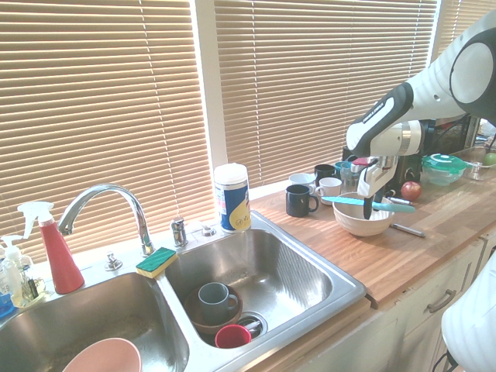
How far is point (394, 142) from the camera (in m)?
0.726
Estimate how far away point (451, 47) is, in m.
0.481
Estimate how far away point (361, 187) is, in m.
0.845
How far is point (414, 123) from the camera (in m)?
0.728
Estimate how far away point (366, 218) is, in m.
0.929
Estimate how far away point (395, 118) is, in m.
0.608
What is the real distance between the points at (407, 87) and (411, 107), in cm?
3.7
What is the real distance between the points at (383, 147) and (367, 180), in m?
0.125
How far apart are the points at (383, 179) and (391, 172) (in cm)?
6.7
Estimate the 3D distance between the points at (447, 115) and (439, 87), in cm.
6.6
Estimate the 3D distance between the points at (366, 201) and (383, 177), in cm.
8.2
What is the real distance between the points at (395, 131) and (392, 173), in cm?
26.5
